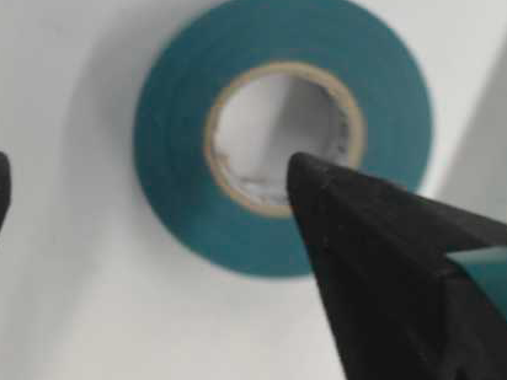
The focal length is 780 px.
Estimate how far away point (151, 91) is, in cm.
17.9
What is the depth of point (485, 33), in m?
0.20
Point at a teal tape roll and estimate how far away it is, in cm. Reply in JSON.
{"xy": [311, 28], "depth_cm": 17.6}
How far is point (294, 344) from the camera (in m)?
0.21
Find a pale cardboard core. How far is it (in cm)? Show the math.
Pixel: (281, 110)
Edge pixels: (215, 179), (346, 87)
Span in the image = √((346 − 215)² + (179 − 87)²) = 160 px
Physical span ≈ 3.7 cm
Depth = focal length × physical span / span in the image = 780 × 3.7 / 160 = 18.0 cm
